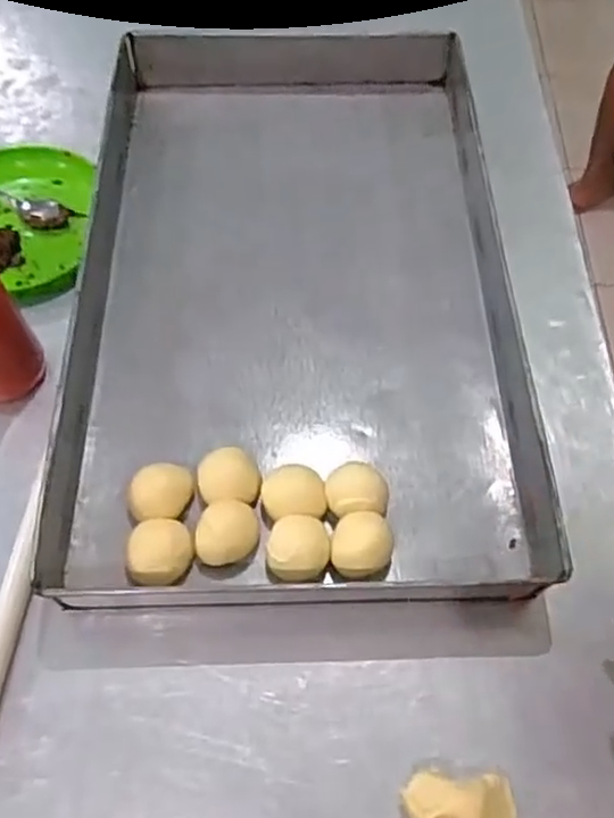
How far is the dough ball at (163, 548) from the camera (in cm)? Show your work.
Opposite edges: (159, 518), (159, 586)
Physical size ≈ 5.0 cm
Size in pixels = 586 − 518 = 68 px
Focal length ≈ 730 px
Depth = focal length × physical size / size in pixels = 730 × 5.0 / 68 = 53.7 cm
